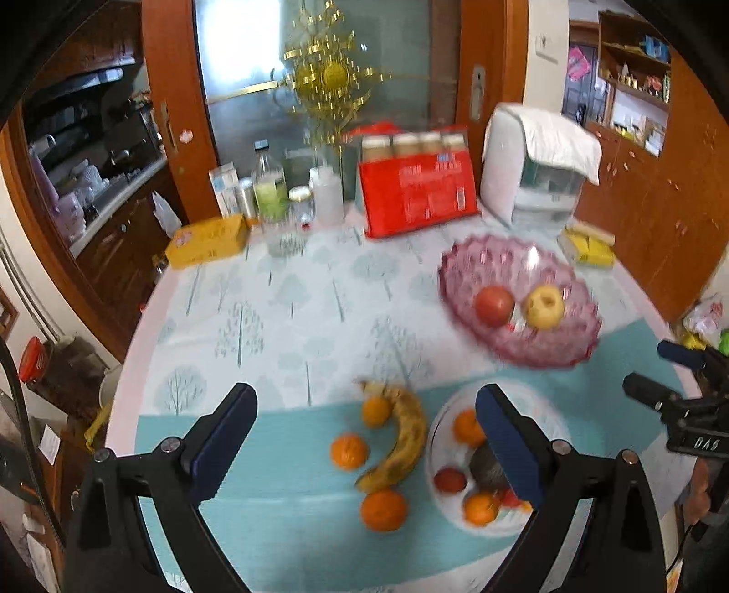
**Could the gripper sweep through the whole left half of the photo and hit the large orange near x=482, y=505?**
no

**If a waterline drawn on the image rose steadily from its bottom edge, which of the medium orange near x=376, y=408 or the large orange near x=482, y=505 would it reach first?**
the large orange

